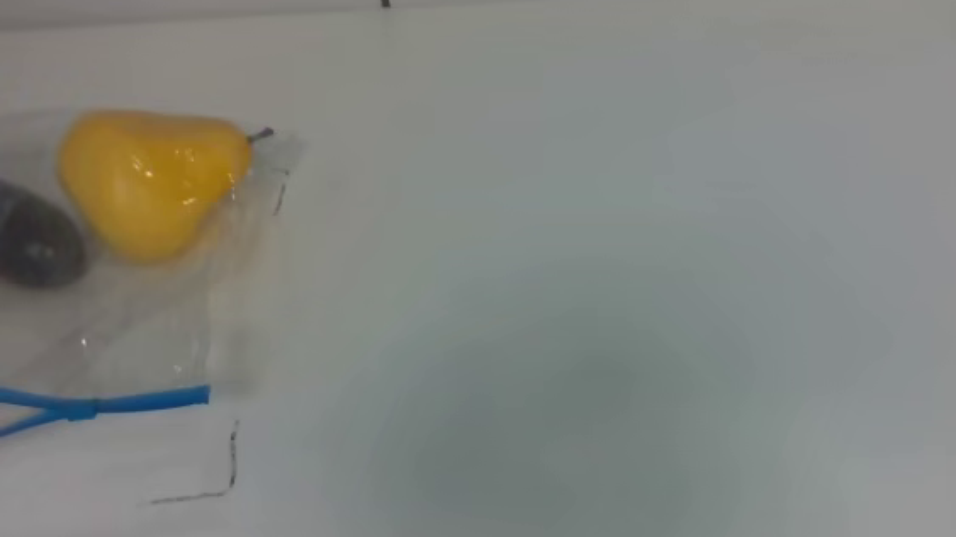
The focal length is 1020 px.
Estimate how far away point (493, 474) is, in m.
0.45
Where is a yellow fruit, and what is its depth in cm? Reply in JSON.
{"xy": [145, 180], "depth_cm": 49.7}
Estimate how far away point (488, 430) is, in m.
0.47
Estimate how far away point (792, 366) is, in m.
0.48
